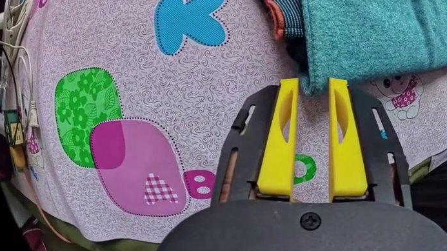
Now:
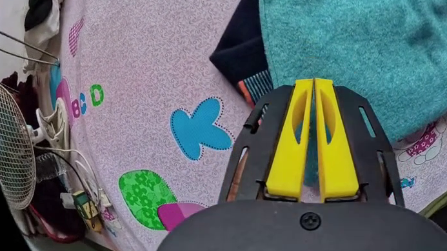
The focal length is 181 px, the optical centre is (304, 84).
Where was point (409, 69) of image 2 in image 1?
[403, 17]
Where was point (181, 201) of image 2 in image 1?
[128, 118]
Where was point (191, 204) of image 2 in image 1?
[140, 123]
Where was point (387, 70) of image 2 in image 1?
[388, 10]
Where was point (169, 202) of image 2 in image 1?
[111, 120]
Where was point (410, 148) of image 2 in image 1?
[395, 98]
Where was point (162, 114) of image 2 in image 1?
out of view
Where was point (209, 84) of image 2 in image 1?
out of view
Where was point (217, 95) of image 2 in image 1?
out of view
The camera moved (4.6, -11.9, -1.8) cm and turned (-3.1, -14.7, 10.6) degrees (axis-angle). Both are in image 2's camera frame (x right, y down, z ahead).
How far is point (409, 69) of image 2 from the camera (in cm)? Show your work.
In image 1: (403, 17)
Lens distortion: too large to triangulate
Depth ≈ 19.8 cm
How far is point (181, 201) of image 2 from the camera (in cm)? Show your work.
In image 1: (128, 118)
Lens distortion: too large to triangulate
Depth ≈ 20.1 cm
